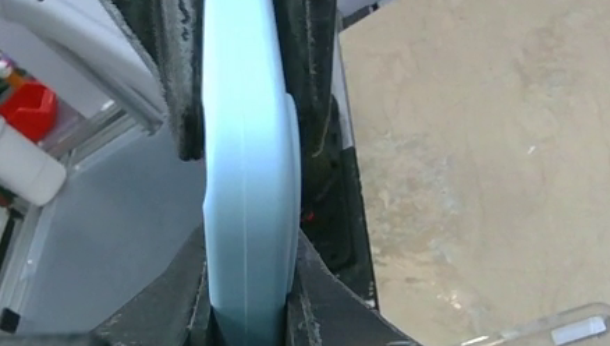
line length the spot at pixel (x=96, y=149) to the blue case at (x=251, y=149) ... 36.0 inches
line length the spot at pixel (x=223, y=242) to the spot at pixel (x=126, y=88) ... 30.0 inches
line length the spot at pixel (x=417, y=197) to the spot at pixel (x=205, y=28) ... 16.7 inches
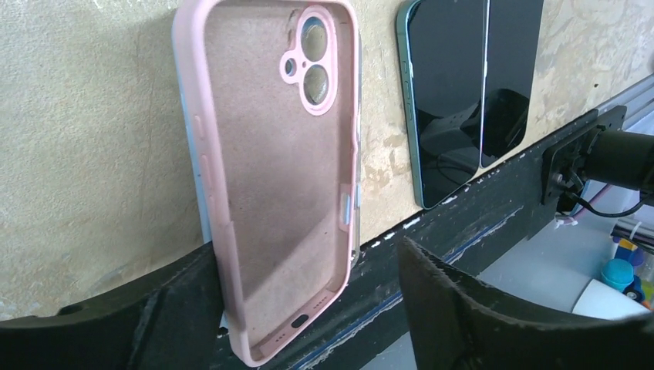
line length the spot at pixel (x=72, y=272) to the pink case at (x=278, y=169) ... 3.7 inches
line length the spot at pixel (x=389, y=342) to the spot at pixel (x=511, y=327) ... 10.1 inches
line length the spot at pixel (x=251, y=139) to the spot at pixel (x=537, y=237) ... 16.6 inches
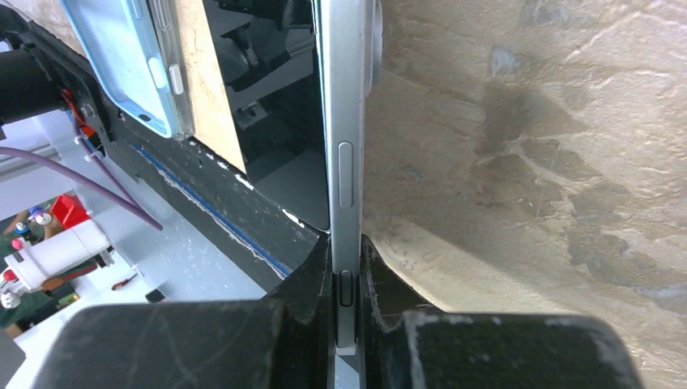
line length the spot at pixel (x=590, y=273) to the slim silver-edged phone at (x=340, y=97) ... 4.0 inches
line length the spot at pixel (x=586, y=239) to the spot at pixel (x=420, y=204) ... 2.3 inches
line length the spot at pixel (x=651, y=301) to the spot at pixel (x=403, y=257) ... 3.6 inches
